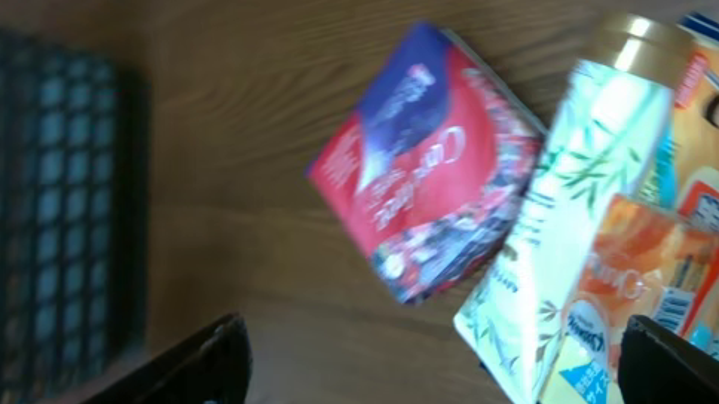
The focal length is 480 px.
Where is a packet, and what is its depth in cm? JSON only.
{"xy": [422, 168], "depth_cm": 26.9}
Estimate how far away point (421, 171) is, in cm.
27.0
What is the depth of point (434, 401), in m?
0.330
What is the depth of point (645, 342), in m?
0.084
